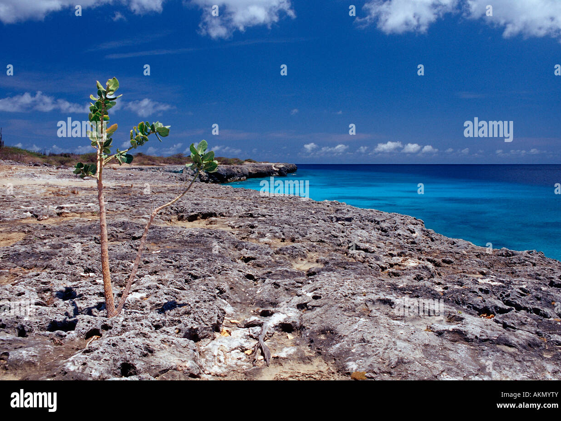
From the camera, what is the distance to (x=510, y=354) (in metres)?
3.10

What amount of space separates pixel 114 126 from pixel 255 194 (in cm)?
1175

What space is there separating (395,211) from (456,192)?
62.9 feet

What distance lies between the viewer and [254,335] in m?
3.44

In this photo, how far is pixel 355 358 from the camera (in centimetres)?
300

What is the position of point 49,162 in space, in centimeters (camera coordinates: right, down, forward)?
(-2076, -433, 3112)

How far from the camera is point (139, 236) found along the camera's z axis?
255 inches

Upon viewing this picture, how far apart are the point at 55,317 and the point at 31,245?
264 cm

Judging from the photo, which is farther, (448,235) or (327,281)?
(448,235)

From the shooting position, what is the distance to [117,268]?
4639 mm

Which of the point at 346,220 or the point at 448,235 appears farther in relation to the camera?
the point at 448,235

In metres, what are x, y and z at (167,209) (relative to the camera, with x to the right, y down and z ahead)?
(-2.93, -0.03, 8.93)

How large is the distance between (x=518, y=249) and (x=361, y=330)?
15.2 m

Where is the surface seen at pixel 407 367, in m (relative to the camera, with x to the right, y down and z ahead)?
(1.04, 1.29, 2.79)

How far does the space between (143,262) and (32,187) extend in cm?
1089

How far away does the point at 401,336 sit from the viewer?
3.28 meters

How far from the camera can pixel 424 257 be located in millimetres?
6554

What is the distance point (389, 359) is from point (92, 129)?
359 cm

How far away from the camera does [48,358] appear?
274 cm

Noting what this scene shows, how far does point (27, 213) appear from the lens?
795cm
